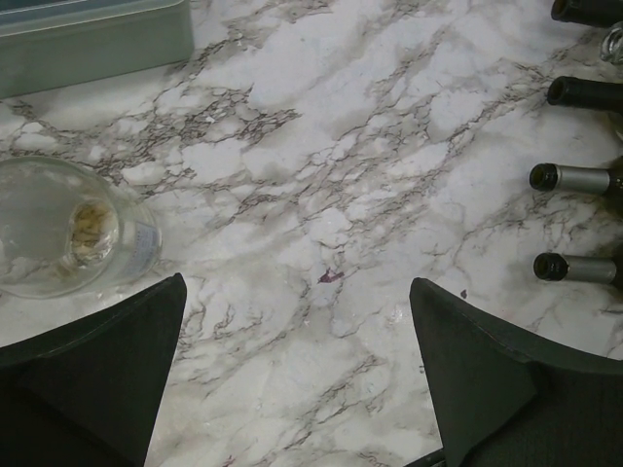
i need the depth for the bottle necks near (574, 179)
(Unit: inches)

14.8 in

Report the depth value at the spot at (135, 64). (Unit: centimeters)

35.6 cm

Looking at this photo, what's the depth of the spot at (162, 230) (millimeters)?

368 mm

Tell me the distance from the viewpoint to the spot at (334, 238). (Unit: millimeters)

391 mm

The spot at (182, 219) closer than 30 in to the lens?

yep

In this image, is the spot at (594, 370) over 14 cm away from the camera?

nope

